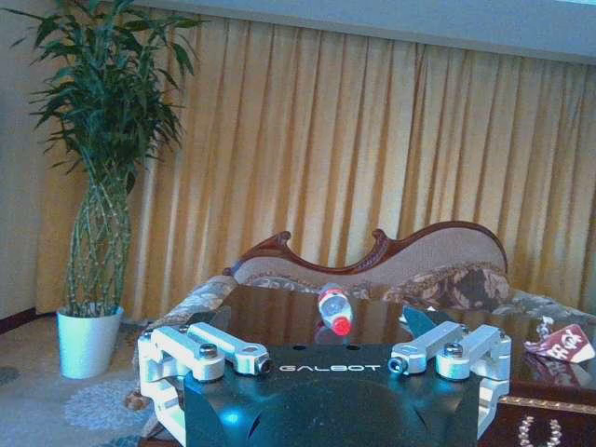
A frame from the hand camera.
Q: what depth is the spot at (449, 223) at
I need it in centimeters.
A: 223.8 centimeters
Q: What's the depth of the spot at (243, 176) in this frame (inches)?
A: 106.8 inches
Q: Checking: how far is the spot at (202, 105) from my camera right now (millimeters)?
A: 2676 millimeters
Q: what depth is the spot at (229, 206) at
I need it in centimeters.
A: 272.5 centimeters
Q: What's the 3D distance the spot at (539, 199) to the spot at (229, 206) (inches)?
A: 92.5 inches
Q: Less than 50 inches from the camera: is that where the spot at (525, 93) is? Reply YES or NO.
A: NO
